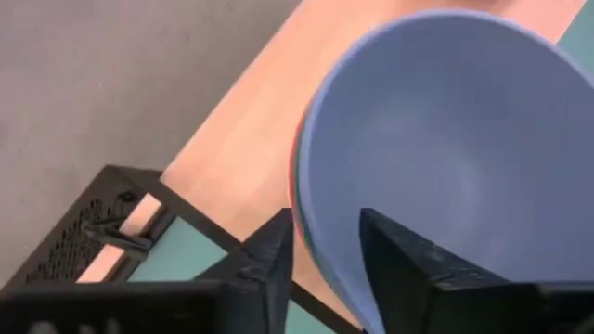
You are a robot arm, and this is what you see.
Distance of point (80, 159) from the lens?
106.1 centimetres
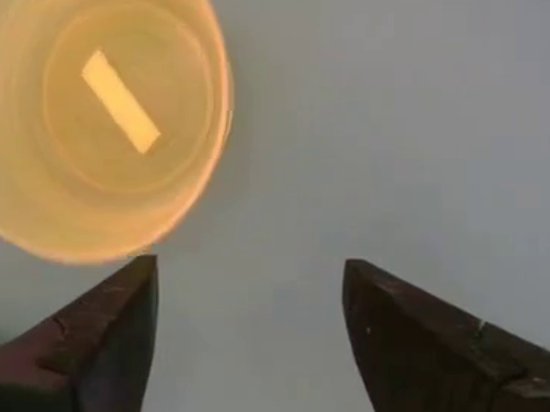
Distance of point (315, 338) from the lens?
20.7 centimetres
